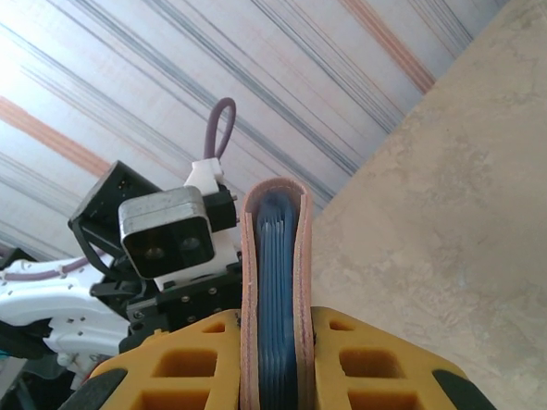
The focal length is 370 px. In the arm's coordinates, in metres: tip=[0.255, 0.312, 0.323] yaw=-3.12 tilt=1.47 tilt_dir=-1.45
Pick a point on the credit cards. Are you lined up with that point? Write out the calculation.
Credit cards: pixel (277, 281)
Going straight down, the gripper lands: below the image
Gap right in the image ≈ 0.016 m
Gap up in the image ≈ -0.004 m
Image right, in the arm's axes = (cos(yaw), sin(yaw)) = (cos(-3.12), sin(-3.12)) = (-1.000, -0.022)
Image up, in the arm's axes = (-sin(yaw), cos(yaw)) = (0.022, -1.000)
Move = gap right * image right + gap up * image up = 0.016 * (-1.000, -0.022) + (-0.004) * (0.022, -1.000) = (-0.016, 0.004) m
Goal = tip + move = (0.255, 0.312) + (-0.016, 0.004) = (0.239, 0.316) m
Length of the move = sqrt((-0.016)^2 + 0.004^2) = 0.016 m
Lined up (within 0.02 m)? 0.016 < 0.02, so yes
